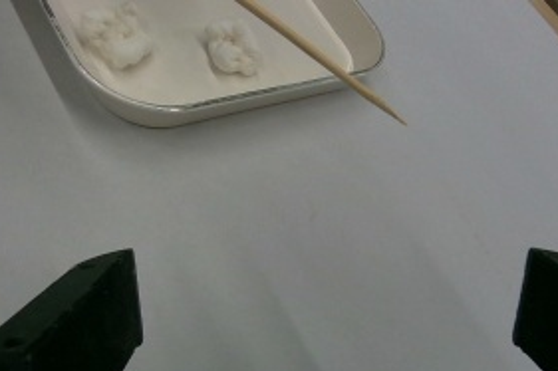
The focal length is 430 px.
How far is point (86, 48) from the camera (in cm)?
16.6
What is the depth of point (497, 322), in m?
0.19
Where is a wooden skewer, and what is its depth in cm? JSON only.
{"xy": [348, 80], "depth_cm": 19.3}
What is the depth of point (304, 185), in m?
0.18
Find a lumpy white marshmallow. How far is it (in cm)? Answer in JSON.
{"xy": [231, 40], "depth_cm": 18.9}
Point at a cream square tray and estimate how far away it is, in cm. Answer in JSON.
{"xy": [171, 92], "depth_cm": 17.3}
